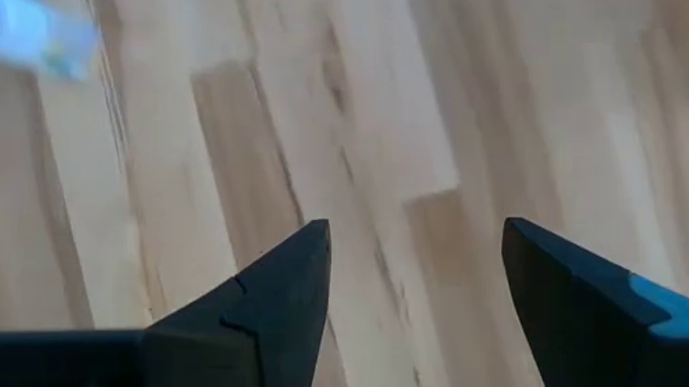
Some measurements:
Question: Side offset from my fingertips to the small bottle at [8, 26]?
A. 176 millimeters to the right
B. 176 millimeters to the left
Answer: B.

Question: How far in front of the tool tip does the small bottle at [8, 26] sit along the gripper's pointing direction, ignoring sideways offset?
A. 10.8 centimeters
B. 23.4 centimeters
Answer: A.

